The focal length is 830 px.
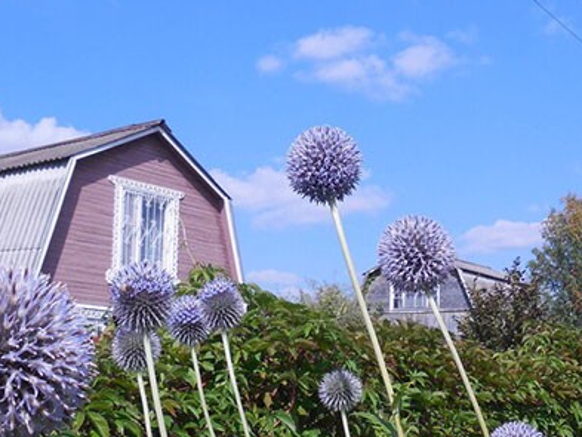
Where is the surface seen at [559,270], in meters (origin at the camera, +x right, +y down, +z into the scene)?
(15.38, 3.02, 47.89)

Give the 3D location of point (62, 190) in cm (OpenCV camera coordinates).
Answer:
(-528, -64, 1902)

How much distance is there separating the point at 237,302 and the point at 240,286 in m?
0.93

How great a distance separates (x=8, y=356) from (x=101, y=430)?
1481mm

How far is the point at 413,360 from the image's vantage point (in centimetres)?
474

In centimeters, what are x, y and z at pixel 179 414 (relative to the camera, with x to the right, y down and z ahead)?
(-48, 84, 348)

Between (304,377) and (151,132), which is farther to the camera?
(151,132)

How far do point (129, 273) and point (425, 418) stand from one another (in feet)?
7.55

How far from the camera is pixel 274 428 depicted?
3735mm

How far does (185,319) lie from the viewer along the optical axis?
311cm

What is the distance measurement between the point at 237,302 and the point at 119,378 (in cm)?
57

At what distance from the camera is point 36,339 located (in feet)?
5.02

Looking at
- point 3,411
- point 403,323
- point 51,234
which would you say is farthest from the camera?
point 51,234

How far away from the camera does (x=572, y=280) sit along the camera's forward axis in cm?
4731

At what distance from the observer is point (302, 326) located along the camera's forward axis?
13.1 ft

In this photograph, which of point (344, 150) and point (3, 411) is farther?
point (344, 150)

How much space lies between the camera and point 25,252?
18641mm

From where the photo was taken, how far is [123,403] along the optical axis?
10.1ft

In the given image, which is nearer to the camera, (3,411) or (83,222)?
(3,411)

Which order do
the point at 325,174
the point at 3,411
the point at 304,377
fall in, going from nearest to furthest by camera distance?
the point at 3,411 → the point at 325,174 → the point at 304,377

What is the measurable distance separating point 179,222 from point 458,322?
10485 mm

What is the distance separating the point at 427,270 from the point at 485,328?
391 inches

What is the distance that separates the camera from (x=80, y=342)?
1576 millimetres
